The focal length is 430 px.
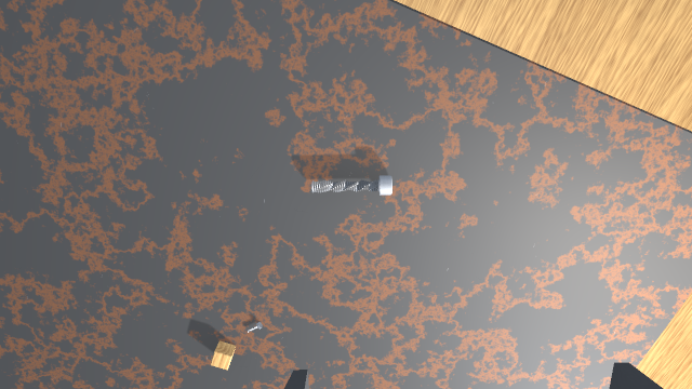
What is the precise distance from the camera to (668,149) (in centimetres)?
40.1

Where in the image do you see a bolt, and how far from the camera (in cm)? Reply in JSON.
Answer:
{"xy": [354, 185], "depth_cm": 40.1}

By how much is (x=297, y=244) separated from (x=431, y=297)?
15.3cm

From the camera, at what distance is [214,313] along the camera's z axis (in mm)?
460

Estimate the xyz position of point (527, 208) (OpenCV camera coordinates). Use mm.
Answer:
(179, 13, 420)

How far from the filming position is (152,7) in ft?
1.206

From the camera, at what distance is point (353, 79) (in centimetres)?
38.4

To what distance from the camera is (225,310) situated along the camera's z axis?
1.504 feet

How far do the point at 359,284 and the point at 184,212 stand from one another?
19.3 cm

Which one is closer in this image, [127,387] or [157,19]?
[157,19]

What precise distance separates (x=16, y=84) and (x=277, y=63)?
24.0cm

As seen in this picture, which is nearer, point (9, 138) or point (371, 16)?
point (371, 16)

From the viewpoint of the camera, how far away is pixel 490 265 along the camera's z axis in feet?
1.440

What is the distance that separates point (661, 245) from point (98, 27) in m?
0.574

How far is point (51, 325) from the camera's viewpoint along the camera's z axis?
466 mm

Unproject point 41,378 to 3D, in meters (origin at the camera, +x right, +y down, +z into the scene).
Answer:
(-0.349, 0.211, 0.488)

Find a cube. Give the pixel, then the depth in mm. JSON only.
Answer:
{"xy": [223, 356], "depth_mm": 453}

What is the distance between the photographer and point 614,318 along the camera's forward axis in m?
0.456

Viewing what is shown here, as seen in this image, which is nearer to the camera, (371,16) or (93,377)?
(371,16)
